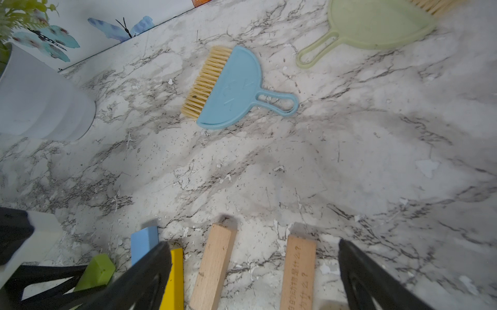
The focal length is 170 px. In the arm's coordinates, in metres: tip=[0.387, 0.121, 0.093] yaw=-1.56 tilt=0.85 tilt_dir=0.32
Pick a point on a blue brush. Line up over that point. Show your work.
Blue brush: pixel (226, 91)
Going straight down, the gripper lands at: (279, 238)
Gap right in the picture ~ -0.061 m
Gap up in the picture ~ 0.170 m
Picture right, in the arm's axes = (cos(yaw), sin(yaw)) = (cos(-1.56), sin(-1.56)) = (0.011, -1.000)
Picture up, in the arm's axes = (-sin(yaw), cos(yaw)) = (1.000, 0.011)
Move = gap right * picture right + gap up * picture up = -0.061 * (0.011, -1.000) + 0.170 * (1.000, 0.011) = (0.169, 0.063) m
Goal = tip + move = (0.387, 0.121) + (0.169, 0.063) = (0.556, 0.184) m
Length of the move = sqrt(0.169**2 + 0.063**2) = 0.180 m
Lined up before the move (within 0.02 m)? 0.180 >= 0.02, so no
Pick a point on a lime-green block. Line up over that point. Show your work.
Lime-green block: pixel (99, 271)
Going straight down, the gripper lands at: (279, 238)
Gap right in the picture ~ -0.207 m
Gap up in the picture ~ -0.040 m
Picture right, in the arm's axes = (cos(yaw), sin(yaw)) = (cos(-1.56), sin(-1.56)) = (0.011, -1.000)
Picture up, in the arm's axes = (-sin(yaw), cos(yaw)) = (1.000, 0.011)
Move = gap right * picture right + gap up * picture up = -0.207 * (0.011, -1.000) + (-0.040) * (1.000, 0.011) = (-0.042, 0.207) m
Goal = tip + move = (0.387, 0.121) + (-0.042, 0.207) = (0.345, 0.328) m
Length of the move = sqrt((-0.042)**2 + 0.207**2) = 0.211 m
Lined up before the move (within 0.02 m)? 0.211 >= 0.02, so no
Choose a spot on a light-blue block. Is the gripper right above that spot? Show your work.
Light-blue block: pixel (144, 238)
Going straight down, the gripper lands at: (279, 238)
Gap right in the picture ~ -0.158 m
Gap up in the picture ~ -0.005 m
Picture right, in the arm's axes = (cos(yaw), sin(yaw)) = (cos(-1.56), sin(-1.56)) = (0.011, -1.000)
Picture up, in the arm's axes = (-sin(yaw), cos(yaw)) = (1.000, 0.011)
Move = gap right * picture right + gap up * picture up = -0.158 * (0.011, -1.000) + (-0.005) * (1.000, 0.011) = (-0.007, 0.158) m
Goal = tip + move = (0.387, 0.121) + (-0.007, 0.158) = (0.380, 0.279) m
Length of the move = sqrt((-0.007)**2 + 0.158**2) = 0.158 m
Lined up (within 0.02 m)? 0.158 >= 0.02, so no
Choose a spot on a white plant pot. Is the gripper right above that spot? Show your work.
White plant pot: pixel (47, 109)
Going straight down, the gripper lands at: (279, 238)
Gap right in the picture ~ -0.338 m
Gap up in the picture ~ 0.163 m
Picture right, in the arm's axes = (cos(yaw), sin(yaw)) = (cos(-1.56), sin(-1.56)) = (0.011, -1.000)
Picture up, in the arm's axes = (-sin(yaw), cos(yaw)) = (1.000, 0.011)
Move = gap right * picture right + gap up * picture up = -0.338 * (0.011, -1.000) + 0.163 * (1.000, 0.011) = (0.159, 0.340) m
Goal = tip + move = (0.387, 0.121) + (0.159, 0.340) = (0.546, 0.461) m
Length of the move = sqrt(0.159**2 + 0.340**2) = 0.375 m
Lined up (within 0.02 m)? 0.375 >= 0.02, so no
